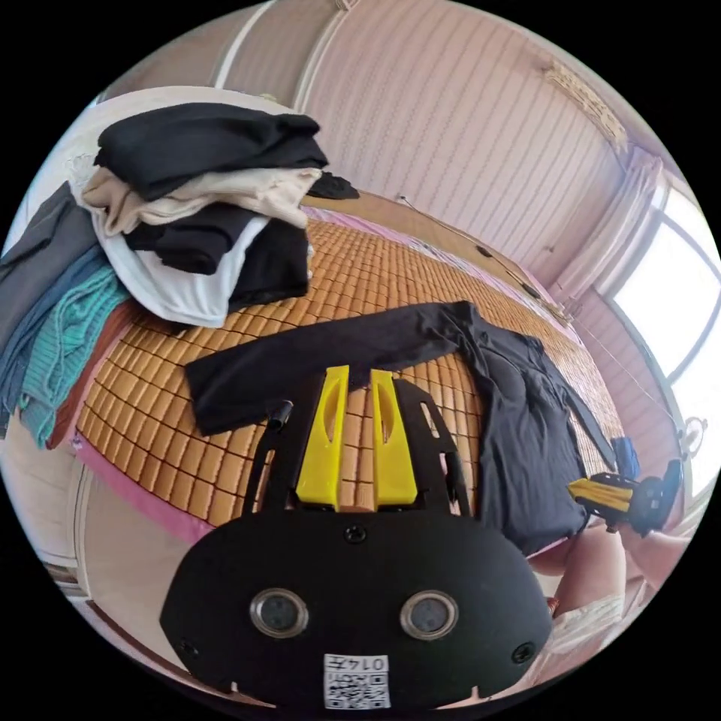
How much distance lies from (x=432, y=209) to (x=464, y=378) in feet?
5.353

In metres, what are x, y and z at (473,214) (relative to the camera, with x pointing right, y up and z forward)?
(0.886, 1.227, 1.289)

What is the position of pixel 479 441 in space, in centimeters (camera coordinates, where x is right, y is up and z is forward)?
(18.5, -11.6, 29.5)

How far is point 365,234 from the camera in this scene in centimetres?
65.1

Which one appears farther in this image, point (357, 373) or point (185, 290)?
point (357, 373)

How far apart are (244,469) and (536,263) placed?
2417mm

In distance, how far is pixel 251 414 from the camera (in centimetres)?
22.4

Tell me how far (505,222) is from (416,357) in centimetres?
184.9

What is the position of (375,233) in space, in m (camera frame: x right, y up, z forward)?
(0.048, 0.495, 0.691)

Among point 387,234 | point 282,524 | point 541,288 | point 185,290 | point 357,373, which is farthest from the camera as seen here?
point 541,288

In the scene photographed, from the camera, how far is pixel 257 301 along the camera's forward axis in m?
0.299

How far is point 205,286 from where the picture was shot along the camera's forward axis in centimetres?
19.8

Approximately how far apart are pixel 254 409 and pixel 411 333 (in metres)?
0.292

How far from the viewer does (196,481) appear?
0.163m

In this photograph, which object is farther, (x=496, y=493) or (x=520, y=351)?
(x=520, y=351)

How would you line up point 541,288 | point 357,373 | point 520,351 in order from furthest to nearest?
1. point 541,288
2. point 520,351
3. point 357,373

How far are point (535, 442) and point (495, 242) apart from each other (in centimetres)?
183.0

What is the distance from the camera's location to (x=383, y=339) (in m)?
0.355

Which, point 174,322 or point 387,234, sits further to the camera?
point 387,234

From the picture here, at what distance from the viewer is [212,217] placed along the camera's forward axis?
6.16 inches

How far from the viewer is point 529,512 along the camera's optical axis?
0.766 ft

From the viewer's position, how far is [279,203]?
0.200 m

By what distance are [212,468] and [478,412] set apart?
15.36 inches
